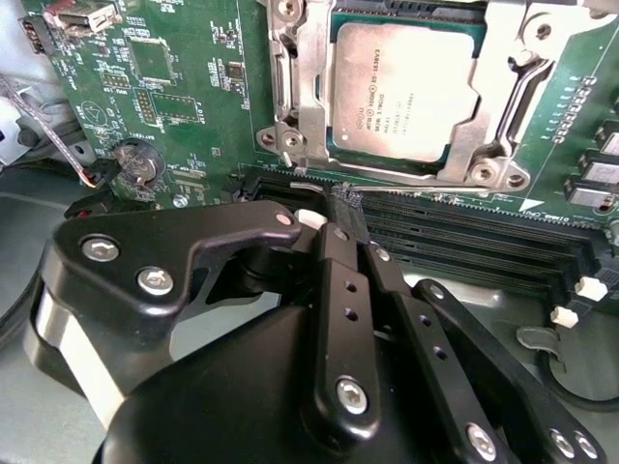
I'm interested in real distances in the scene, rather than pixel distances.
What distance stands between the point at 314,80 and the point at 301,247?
55 millimetres

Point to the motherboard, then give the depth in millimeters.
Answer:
(192, 107), 155 millimeters

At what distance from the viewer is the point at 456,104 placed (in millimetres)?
117

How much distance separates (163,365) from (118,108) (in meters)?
0.139

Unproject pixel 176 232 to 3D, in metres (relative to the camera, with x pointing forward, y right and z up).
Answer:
(0.088, -0.030, -0.001)

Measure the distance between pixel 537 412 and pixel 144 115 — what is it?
0.563 ft

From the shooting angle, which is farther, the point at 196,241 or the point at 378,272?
the point at 378,272

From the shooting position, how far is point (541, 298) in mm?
173

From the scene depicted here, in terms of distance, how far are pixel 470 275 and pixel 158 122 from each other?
15.5 centimetres

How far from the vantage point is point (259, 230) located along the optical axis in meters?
0.104

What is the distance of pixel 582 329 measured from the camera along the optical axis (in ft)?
0.552

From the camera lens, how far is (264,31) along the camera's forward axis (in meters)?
0.124

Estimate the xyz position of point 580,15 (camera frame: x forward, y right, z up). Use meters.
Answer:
(0.096, 0.069, 0.054)

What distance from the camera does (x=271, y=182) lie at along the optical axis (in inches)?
6.45

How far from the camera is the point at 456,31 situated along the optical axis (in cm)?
10.3

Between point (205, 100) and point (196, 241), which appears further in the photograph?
point (205, 100)

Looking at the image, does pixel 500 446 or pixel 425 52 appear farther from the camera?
pixel 425 52

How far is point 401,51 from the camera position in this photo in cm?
10.9
